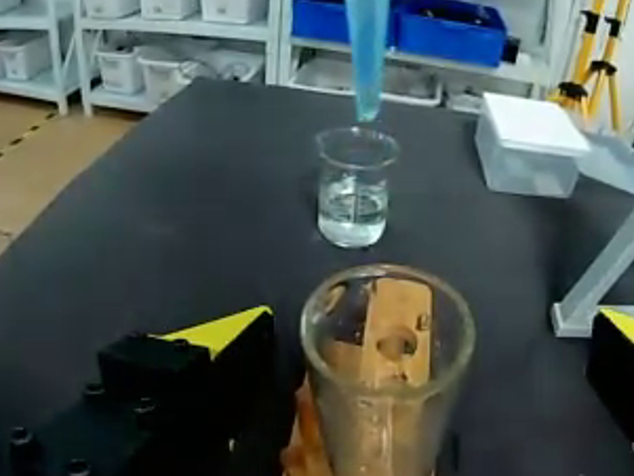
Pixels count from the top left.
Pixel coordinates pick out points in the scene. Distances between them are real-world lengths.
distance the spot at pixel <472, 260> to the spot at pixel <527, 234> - 7cm
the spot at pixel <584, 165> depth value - 43cm
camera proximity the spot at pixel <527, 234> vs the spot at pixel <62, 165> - the spot at pixel <527, 234>
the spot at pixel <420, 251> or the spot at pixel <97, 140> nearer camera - the spot at pixel <420, 251>
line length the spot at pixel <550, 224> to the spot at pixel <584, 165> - 10cm
